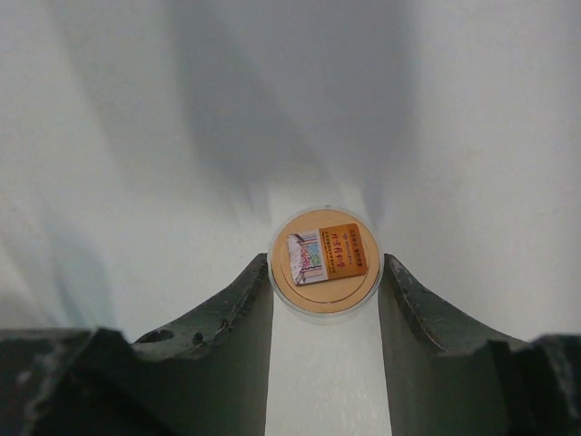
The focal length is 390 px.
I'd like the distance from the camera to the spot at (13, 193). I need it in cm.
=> Its depth is about 17.1 centimeters.
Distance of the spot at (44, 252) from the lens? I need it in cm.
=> 17.8 centimeters from the camera.
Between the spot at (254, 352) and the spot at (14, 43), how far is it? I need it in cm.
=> Roughly 14.4 centimeters in a straight line.
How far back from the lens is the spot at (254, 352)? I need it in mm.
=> Close to 106 millimeters.
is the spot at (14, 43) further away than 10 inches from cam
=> no
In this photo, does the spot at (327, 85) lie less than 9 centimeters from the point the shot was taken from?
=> no
